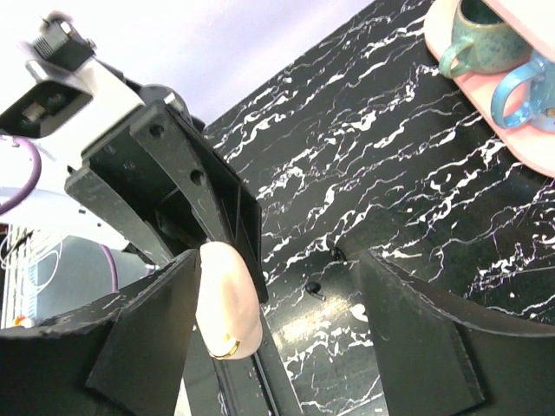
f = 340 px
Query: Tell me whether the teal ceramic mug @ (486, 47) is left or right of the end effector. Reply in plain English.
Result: Relative to the end effector, the teal ceramic mug @ (486, 47) falls on the right.
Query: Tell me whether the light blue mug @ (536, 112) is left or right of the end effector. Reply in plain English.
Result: Relative to the end effector, the light blue mug @ (536, 112) falls on the right.
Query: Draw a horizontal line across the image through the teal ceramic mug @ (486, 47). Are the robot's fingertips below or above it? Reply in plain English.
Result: The robot's fingertips appear below the teal ceramic mug @ (486, 47) in the image.
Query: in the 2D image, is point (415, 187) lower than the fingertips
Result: No.
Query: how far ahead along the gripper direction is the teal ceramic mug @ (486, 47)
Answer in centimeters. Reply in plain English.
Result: The axial distance from the jaws to the teal ceramic mug @ (486, 47) is 33.6 cm.
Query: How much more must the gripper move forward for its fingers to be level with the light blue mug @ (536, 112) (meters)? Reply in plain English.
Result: For the fingertips to be even with the light blue mug @ (536, 112), the arm must advance 0.248 m.
